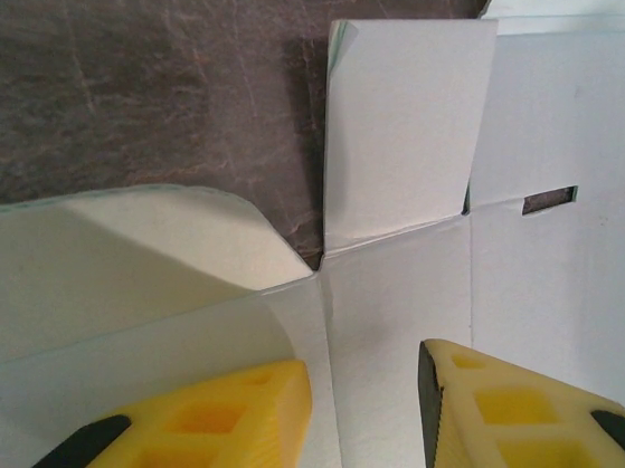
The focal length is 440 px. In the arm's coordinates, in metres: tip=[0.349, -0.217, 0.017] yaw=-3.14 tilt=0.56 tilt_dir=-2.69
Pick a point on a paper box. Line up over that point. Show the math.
Paper box: at (575, 93)
Spot straight below the gripper: (344, 350)
Offset right in the picture ≈ 0.067 m
Offset up in the picture ≈ 0.056 m
Picture right, in the arm's axes = (cos(yaw), sin(yaw)) = (cos(-3.14), sin(-3.14)) = (-1.000, -0.002)
Picture up, in the arm's axes = (-sin(yaw), cos(yaw)) = (0.002, -1.000)
Move = offset right × picture right + offset up × picture up = 0.067 × (-1.000, -0.002) + 0.056 × (0.002, -1.000) = (-0.067, -0.056) m
Target = tip + move = (0.349, -0.217) + (-0.067, -0.056) = (0.282, -0.273) m
Distance to move = √((-0.067)² + (-0.056)²) = 0.087 m
Lined up already (within 0.02 m)? 0.087 ≥ 0.02, so no
